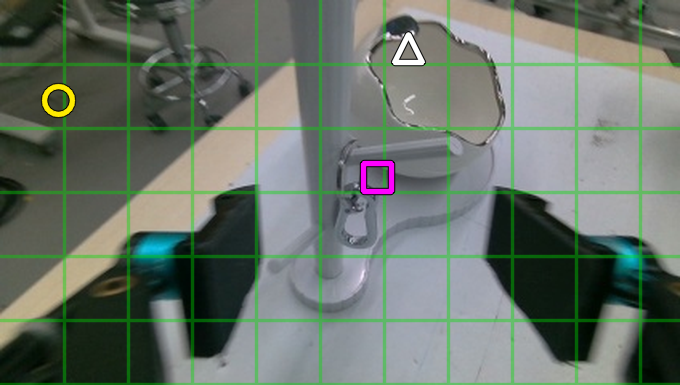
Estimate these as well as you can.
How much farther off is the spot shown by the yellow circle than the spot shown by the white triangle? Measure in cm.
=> 102 cm
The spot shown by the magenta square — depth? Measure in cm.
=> 30 cm
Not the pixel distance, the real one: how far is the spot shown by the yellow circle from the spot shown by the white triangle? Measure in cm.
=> 155 cm
